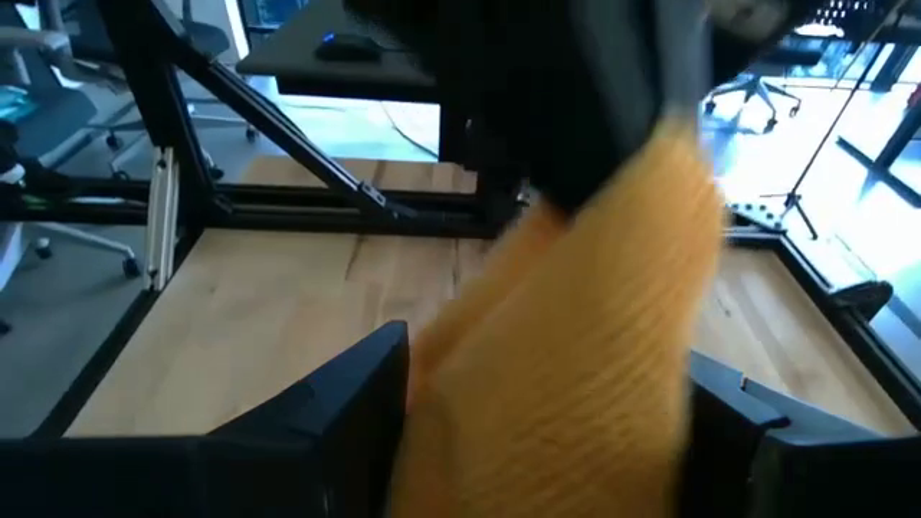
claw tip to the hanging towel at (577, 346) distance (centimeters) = 4.2
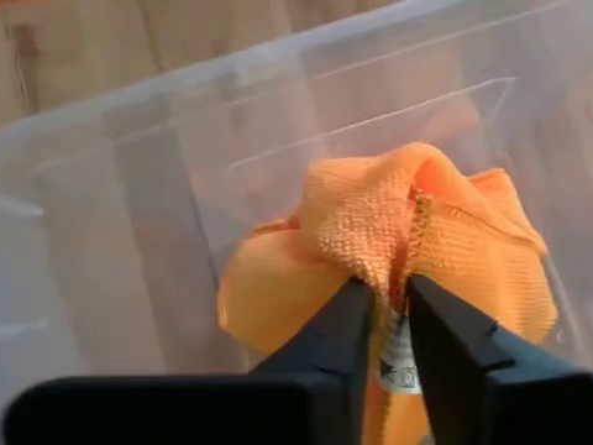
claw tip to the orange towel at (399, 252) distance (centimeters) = 1.2
